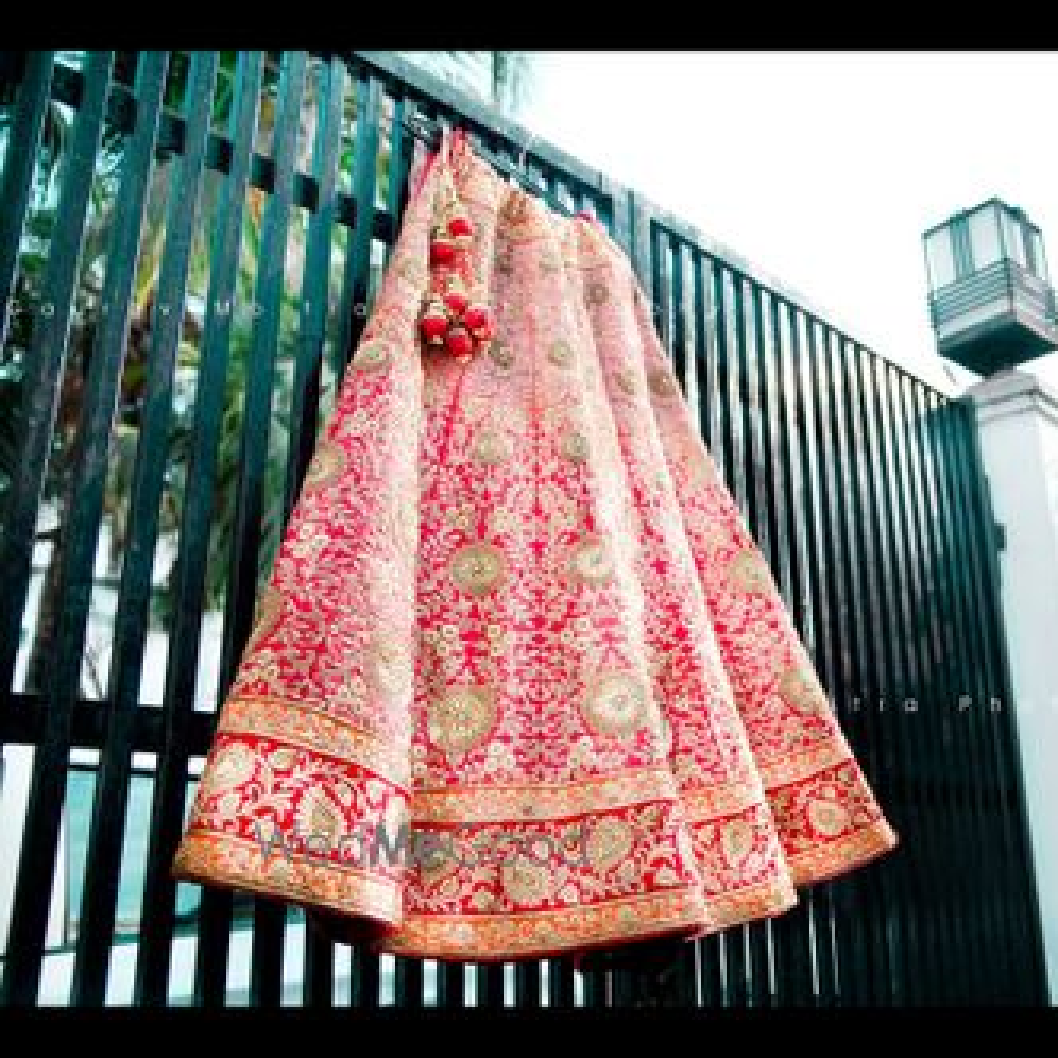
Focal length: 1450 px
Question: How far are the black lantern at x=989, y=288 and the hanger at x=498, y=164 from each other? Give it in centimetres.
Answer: roughly 159.9 centimetres

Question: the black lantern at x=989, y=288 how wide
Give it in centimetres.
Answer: roughly 29.5 centimetres

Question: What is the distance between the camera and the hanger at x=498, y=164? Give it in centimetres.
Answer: roughly 232.4 centimetres

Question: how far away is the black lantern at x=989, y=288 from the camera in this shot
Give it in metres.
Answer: roughly 3.555 metres

